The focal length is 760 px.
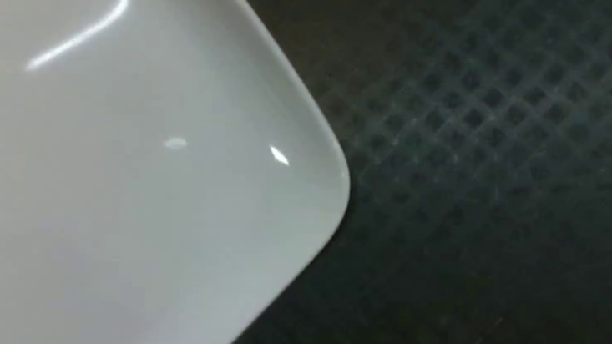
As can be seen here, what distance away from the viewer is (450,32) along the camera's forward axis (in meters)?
0.289

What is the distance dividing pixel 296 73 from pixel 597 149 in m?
0.115

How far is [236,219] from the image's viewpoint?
27.9 cm

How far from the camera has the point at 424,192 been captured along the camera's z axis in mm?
281

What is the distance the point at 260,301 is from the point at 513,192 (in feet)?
0.334

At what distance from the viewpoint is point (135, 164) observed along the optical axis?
274mm

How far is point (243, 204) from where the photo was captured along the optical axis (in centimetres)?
28.0

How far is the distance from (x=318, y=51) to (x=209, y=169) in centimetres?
6.3

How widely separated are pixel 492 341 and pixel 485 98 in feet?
0.293

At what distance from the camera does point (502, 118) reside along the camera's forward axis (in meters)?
0.280

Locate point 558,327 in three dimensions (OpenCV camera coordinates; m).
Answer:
(0.090, 0.055, 0.265)

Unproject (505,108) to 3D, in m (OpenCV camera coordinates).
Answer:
(0.074, -0.023, 0.281)

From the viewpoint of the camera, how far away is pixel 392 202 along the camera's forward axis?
0.283 m

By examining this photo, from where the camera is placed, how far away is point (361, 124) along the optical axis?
0.289 m

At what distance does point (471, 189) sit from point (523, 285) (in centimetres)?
3.9

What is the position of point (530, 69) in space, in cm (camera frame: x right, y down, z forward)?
(8.3, -3.8, 28.2)

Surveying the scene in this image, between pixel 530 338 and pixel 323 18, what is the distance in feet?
0.470

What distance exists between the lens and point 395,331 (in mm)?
275
